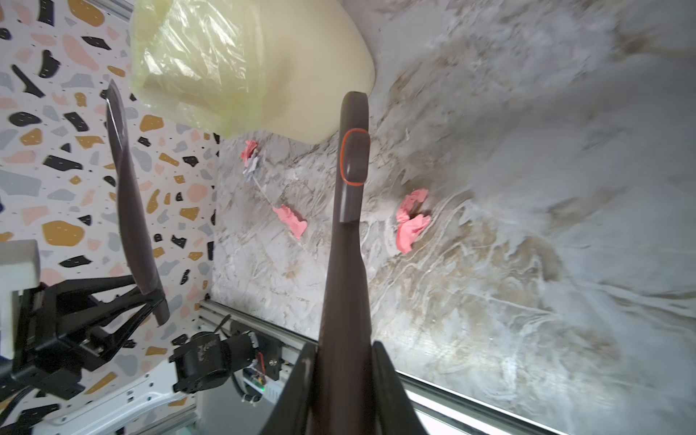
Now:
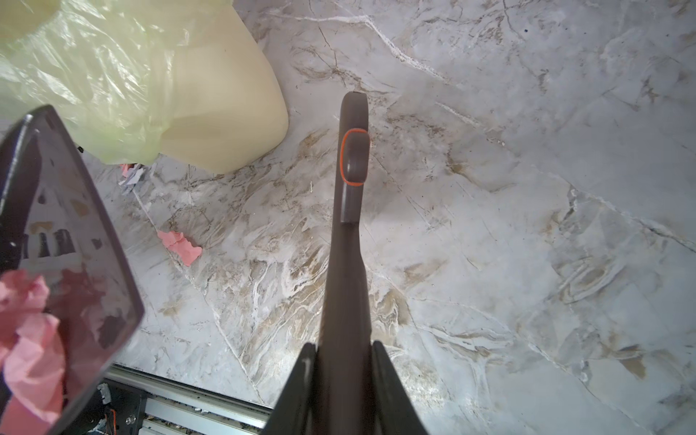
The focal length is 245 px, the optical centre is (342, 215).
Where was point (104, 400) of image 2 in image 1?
[254, 345]
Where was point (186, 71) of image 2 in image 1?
[271, 25]
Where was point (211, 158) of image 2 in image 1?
[306, 127]
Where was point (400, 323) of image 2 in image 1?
[547, 279]
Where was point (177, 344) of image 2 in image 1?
[299, 302]
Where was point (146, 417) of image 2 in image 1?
[283, 362]
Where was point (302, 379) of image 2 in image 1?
on the gripper
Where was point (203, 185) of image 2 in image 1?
[303, 159]
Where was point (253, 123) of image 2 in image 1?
[339, 77]
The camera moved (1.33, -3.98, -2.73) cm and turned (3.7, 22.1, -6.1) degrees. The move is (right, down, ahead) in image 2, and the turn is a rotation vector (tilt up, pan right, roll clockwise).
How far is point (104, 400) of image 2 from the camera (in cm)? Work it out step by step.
Same point in image 1: (254, 345)
Lens distortion: small, but non-square pixels can throw off triangulation
Depth ≈ 42.1 cm
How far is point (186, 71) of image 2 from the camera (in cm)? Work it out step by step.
Same point in image 1: (271, 25)
Lens distortion: small, but non-square pixels can throw off triangulation
Depth ≈ 23.6 cm
